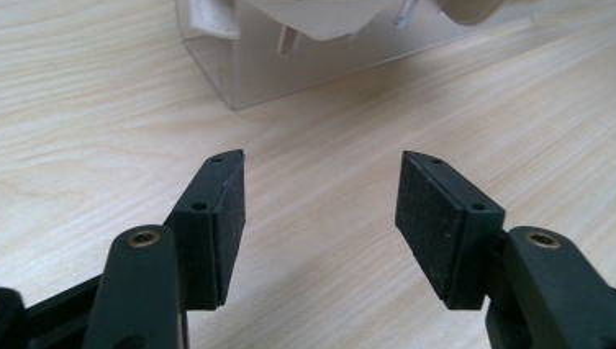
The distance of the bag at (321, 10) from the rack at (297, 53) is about 48 mm.
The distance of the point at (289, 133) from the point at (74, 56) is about 122 mm.
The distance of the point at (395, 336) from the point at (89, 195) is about 134 mm.
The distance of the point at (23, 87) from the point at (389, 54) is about 203 mm.
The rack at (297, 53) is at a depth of 177 mm.
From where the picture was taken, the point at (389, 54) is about 232 mm away.
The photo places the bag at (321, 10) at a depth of 130 mm.
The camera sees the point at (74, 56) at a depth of 186 mm.
